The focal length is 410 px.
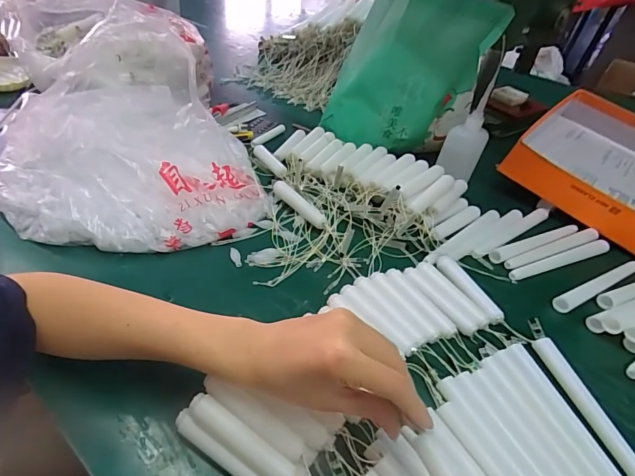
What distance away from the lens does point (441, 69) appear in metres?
0.557

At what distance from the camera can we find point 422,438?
277mm

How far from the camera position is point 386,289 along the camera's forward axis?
17.49 inches

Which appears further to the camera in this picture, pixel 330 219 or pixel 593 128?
pixel 593 128

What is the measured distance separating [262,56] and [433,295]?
738 millimetres

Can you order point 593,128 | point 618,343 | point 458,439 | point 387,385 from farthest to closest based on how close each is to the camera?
point 593,128
point 618,343
point 458,439
point 387,385

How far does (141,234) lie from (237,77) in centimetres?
56.2

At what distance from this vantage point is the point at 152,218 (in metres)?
0.449

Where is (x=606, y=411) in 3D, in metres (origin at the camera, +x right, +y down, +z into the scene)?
(0.243, 0.149, 0.393)

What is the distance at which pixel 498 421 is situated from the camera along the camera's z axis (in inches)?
14.18

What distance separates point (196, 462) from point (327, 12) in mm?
897

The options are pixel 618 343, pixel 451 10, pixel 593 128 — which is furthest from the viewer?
pixel 593 128

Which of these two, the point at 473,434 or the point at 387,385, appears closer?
the point at 387,385

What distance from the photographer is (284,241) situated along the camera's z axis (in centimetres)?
50.4

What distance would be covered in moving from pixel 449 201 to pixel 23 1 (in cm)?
78.4

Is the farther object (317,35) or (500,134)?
(317,35)

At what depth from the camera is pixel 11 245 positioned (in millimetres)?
430

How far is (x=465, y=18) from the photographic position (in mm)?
510

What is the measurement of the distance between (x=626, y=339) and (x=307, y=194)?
1.190 ft

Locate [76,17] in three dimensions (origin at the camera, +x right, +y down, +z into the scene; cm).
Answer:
(-43.9, -40.3, 68.9)

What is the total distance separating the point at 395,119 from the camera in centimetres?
62.1

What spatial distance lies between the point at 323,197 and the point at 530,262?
25.6 centimetres

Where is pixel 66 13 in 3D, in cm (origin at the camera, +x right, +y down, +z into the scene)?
(-45.4, -40.7, 68.1)
